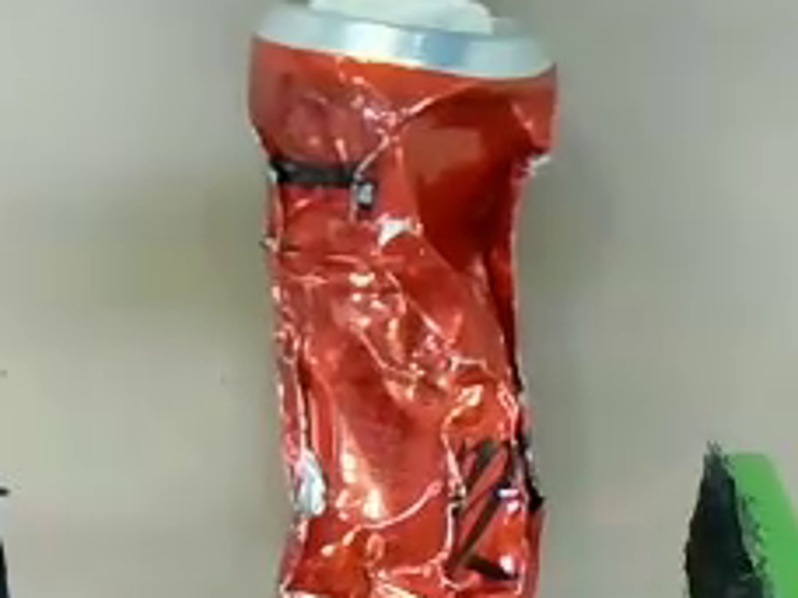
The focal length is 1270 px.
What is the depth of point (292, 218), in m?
0.218
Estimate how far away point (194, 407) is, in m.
0.256
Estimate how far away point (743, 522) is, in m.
0.120
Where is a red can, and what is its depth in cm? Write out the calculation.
Pixel: (404, 344)
Opposite edges: (274, 340), (516, 340)
Size in pixels = 516 - 274 = 242 px
Real size ≈ 4.3 cm
Distance = focal length · real size / size in pixels = 1270 · 4.3 / 242 = 22.6 cm
